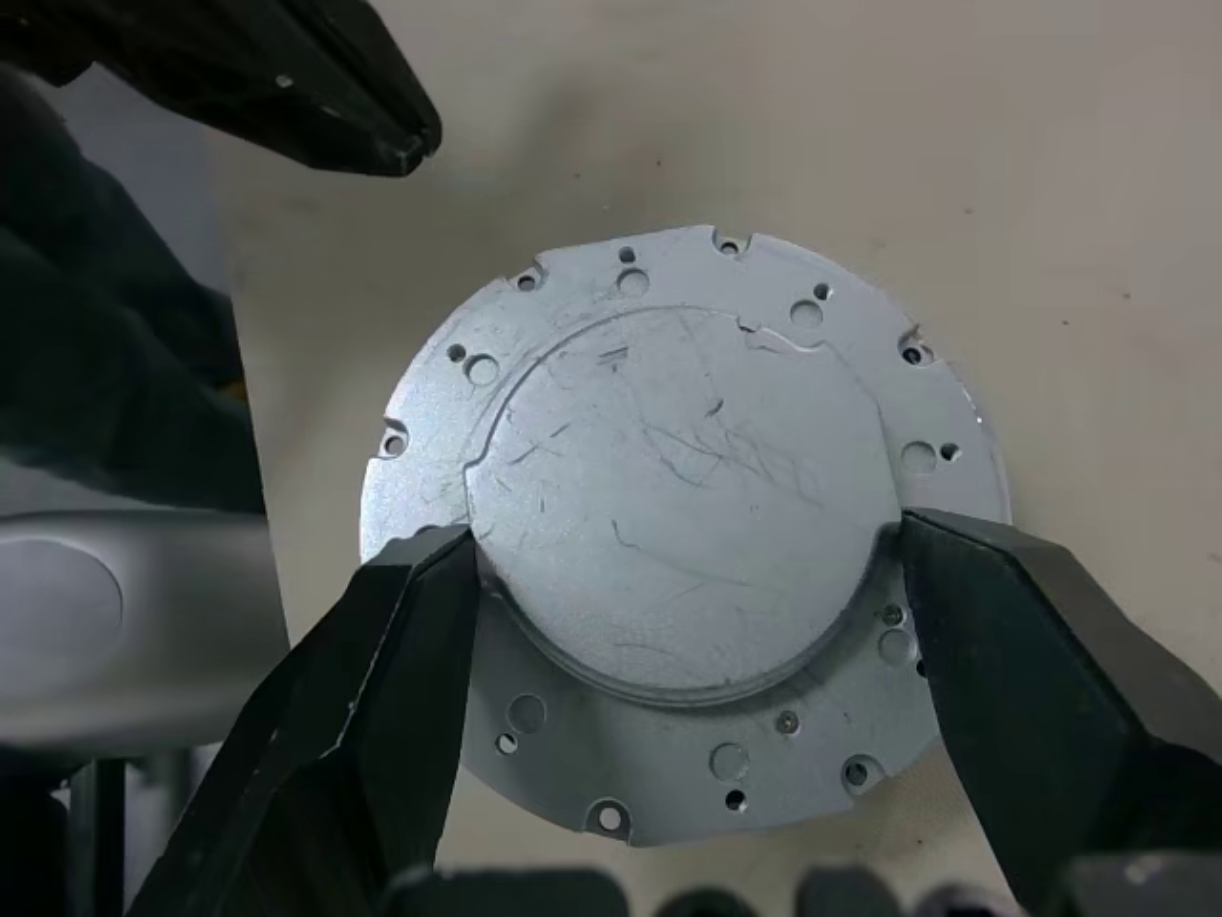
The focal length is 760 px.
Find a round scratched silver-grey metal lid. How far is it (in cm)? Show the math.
Location: (680, 428)
Opposite edges: (574, 829), (772, 240)
Size in pixels = √((772 − 574)² + (829 − 240)²) = 621 px
Actual size ≈ 8.6 cm
Distance from the camera = focal length × actual size ÷ size in pixels = 760 × 8.6 ÷ 621 = 10.5 cm
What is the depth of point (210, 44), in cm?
10.5
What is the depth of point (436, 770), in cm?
8.0
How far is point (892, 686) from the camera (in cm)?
9.8
